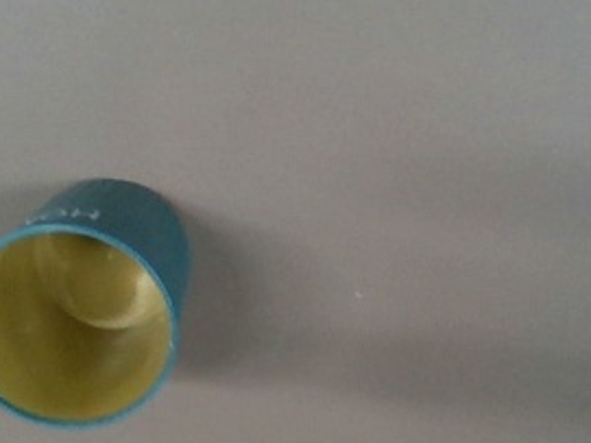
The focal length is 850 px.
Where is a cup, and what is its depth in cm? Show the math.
Pixel: (66, 308)
Endpoints: (24, 417), (115, 179)
Apparent size = √((115 − 24)² + (417 − 179)²) = 255 px
Actual size ≈ 11.1 cm
Depth = focal length × actual size / apparent size = 850 × 11.1 / 255 = 37.0 cm
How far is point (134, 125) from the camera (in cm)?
38.6
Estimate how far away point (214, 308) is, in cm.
41.2
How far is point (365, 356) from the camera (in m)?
0.418
